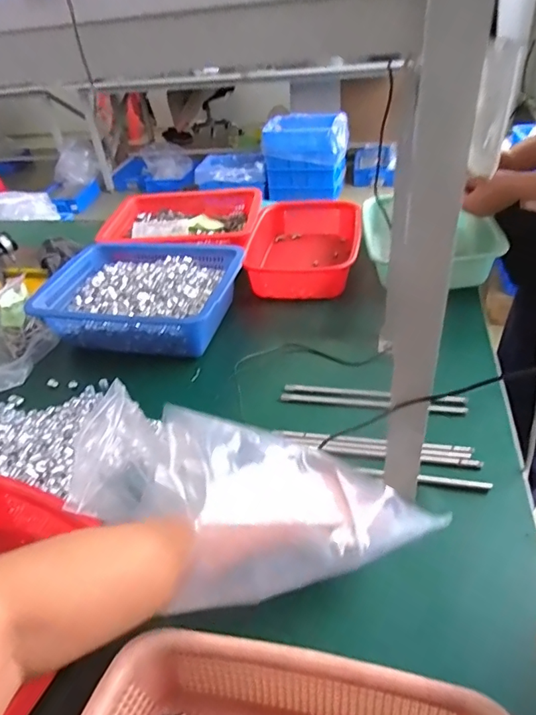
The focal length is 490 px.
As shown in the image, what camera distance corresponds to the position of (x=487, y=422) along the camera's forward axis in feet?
2.00

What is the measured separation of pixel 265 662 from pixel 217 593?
0.06m

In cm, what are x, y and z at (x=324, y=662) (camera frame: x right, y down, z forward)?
(4.1, 22.0, 35.1)

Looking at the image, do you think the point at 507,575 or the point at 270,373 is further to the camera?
the point at 270,373

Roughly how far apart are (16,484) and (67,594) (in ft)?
0.81

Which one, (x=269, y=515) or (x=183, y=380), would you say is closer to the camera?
(x=269, y=515)

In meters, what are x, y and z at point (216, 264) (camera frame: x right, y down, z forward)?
(-0.090, -0.162, 0.853)

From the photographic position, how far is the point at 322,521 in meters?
0.40

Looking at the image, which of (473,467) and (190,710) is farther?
(473,467)

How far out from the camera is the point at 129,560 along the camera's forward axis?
34.4 cm

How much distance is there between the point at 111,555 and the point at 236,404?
1.142ft

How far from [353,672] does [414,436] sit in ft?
0.61

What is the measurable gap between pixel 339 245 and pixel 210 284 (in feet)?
1.24

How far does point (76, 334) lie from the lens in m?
0.79

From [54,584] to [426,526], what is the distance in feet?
0.98

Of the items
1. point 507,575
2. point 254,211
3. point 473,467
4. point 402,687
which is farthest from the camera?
point 254,211

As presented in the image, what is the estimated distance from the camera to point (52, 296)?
0.80 metres

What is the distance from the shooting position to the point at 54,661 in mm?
317

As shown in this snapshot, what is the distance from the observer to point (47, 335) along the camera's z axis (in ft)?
2.76

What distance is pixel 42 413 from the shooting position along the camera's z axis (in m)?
0.69

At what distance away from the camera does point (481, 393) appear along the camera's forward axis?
649mm

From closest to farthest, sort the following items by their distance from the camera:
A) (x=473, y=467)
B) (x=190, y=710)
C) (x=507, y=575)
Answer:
(x=190, y=710) < (x=507, y=575) < (x=473, y=467)

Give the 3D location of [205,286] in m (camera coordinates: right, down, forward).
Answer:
(-0.101, -0.115, 0.796)
